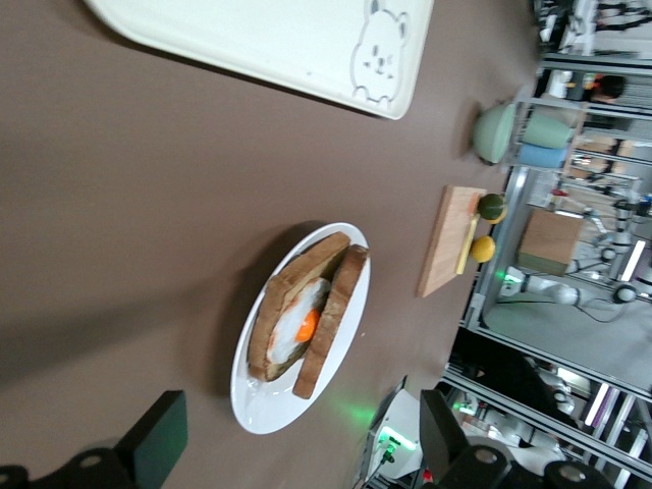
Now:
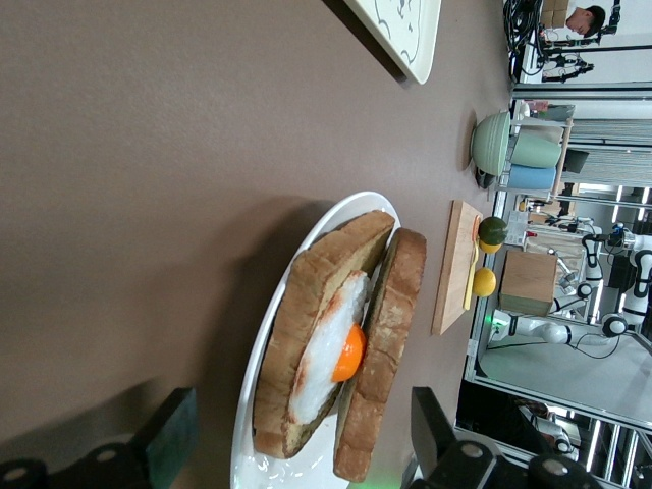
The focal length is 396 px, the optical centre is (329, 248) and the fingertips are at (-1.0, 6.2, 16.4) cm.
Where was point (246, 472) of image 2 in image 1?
[241, 386]
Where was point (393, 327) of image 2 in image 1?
[333, 315]
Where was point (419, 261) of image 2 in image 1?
[354, 276]
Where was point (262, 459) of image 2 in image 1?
[253, 381]
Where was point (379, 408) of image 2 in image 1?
[322, 360]
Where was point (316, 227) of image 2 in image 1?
[287, 256]
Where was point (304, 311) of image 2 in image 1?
[273, 308]
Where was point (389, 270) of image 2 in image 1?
[335, 280]
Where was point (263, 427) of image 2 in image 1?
[254, 363]
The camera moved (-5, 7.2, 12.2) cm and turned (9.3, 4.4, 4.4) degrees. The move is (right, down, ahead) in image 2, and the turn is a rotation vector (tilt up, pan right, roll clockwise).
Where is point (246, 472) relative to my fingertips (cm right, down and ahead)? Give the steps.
Same point in image 1: (241, 386)
Lens distortion: small
With the camera's turn undone = (241, 386) rotated by (-9.3, -4.4, -4.4) degrees = (215, 475)
Parallax in x = 215 - 246 = -31 px
Pixels from centre = 215 - 329 = -114 px
Depth = (focal length · move right - pixels from centre · move ahead) / parallax = (396 · (-5) - (-114) · 12.2) / (-31) = (-1980 - (-1390.8)) / (-31) = -589.2 / (-31) = 19.0 cm
Right of the camera = (x - centre x) · depth / focal length = (246 - 329) · 19.0 / 396 = -4.0 cm
Down from the camera = (y - centre y) · depth / focal length = (472 - 248) · 19.0 / 396 = 10.7 cm
Offset = (right, down, depth) - fingertips = (-4.0, 10.7, 19.0) - (-1.0, 6.2, 16.4) = (-3.0, 4.5, 2.6) cm
Would the fingertips close on that exact spot? no
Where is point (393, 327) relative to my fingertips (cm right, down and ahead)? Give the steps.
Same point in image 1: (333, 315)
Lens distortion: small
With the camera's turn undone = (333, 315) rotated by (-9.3, -4.4, -4.4) degrees = (310, 384)
Parallax in x = 310 - 393 = -83 px
Pixels from centre = 310 - 329 = -19 px
Depth = (focal length · move right - pixels from centre · move ahead) / parallax = (396 · (-5) - (-19) · 12.2) / (-83) = (-1980 - (-231.8)) / (-83) = -1748.2 / (-83) = 21.1 cm
Right of the camera = (x - centre x) · depth / focal length = (393 - 329) · 21.1 / 396 = 3.4 cm
Down from the camera = (y - centre y) · depth / focal length = (327 - 248) · 21.1 / 396 = 4.2 cm
Offset = (right, down, depth) - fingertips = (3.4, 4.2, 21.1) - (-1.0, 6.2, 16.4) = (4.4, -2.0, 4.7) cm
Would the fingertips close on that exact spot? no
